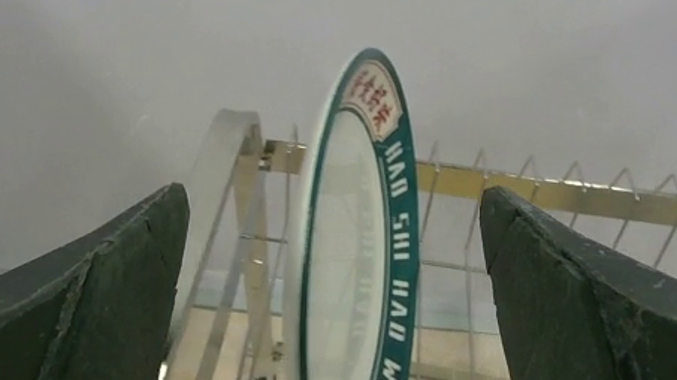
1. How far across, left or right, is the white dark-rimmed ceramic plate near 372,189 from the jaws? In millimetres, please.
20mm right.
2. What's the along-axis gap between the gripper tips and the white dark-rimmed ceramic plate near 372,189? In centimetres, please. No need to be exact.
10cm.
